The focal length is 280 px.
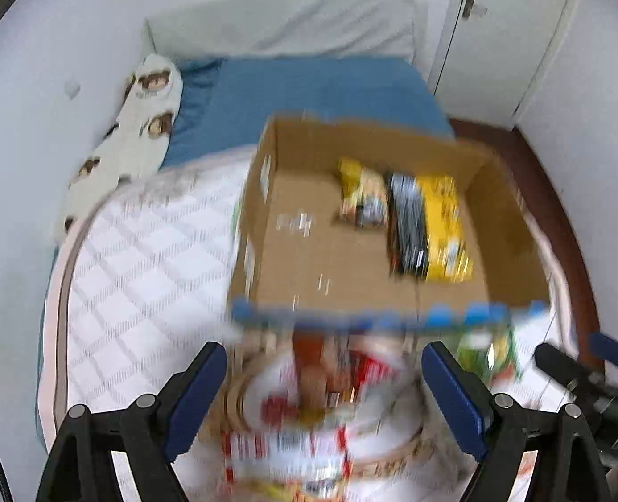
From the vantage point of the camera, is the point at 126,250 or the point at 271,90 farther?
the point at 271,90

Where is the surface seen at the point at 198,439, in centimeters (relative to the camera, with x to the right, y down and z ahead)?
(-12.2, 19.9, 22.6)

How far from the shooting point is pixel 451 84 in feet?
4.664

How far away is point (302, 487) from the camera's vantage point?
0.713 ft

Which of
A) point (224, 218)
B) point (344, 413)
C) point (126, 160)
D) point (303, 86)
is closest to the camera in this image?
point (344, 413)

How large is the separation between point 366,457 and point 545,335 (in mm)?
309

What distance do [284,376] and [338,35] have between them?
61.46 inches

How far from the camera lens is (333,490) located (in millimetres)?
215

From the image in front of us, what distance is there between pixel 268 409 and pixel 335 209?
26.3cm

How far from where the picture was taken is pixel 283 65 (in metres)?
1.167

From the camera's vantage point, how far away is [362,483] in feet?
0.715

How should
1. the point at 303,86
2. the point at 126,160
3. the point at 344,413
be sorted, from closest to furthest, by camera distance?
the point at 344,413 → the point at 126,160 → the point at 303,86

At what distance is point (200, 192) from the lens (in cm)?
36.4

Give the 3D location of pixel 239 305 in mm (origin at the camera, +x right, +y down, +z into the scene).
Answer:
(-52, 40, 197)

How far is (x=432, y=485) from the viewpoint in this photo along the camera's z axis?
0.697 ft

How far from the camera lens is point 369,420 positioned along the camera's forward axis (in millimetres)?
246

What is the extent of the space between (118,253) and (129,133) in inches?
35.15

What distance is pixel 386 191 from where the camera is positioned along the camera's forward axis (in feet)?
1.183

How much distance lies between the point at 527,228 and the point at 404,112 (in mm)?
925

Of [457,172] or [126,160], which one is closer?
[457,172]

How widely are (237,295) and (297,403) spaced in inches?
5.24

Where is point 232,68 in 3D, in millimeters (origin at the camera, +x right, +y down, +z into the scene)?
(-409, -956, 1164)

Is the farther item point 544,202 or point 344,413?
point 544,202
